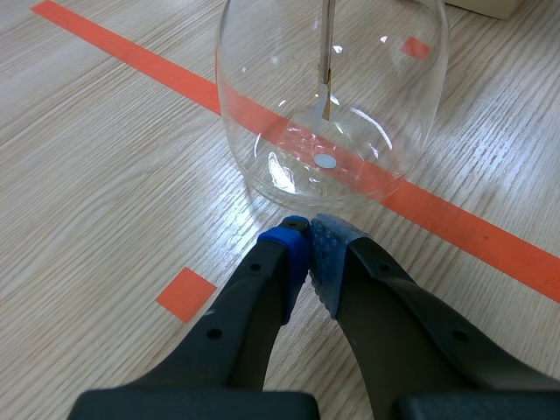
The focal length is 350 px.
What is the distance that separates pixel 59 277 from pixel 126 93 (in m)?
0.134

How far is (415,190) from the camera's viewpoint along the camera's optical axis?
0.562 feet

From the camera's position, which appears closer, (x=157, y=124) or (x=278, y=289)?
(x=278, y=289)

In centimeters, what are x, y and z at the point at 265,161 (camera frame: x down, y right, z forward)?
(-3.0, -0.9, 18.7)

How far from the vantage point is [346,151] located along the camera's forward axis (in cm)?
18.6

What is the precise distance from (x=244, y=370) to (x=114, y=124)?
19.5cm

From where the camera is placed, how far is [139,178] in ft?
0.632

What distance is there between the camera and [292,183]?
0.580 ft

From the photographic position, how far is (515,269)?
14.5 cm

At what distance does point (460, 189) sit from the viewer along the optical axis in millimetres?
169

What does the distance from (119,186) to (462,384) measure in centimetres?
18.3

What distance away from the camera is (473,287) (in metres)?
0.143

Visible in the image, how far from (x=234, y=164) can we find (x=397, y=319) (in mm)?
128

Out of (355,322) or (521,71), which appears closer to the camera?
(355,322)

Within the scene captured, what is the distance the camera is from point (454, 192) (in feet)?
0.553

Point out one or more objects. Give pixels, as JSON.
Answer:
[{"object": "glass", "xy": [263, 131]}]

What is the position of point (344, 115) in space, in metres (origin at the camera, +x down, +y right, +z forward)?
(-0.060, 0.036, 0.202)

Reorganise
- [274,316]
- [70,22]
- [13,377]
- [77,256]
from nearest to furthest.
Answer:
[274,316], [13,377], [77,256], [70,22]
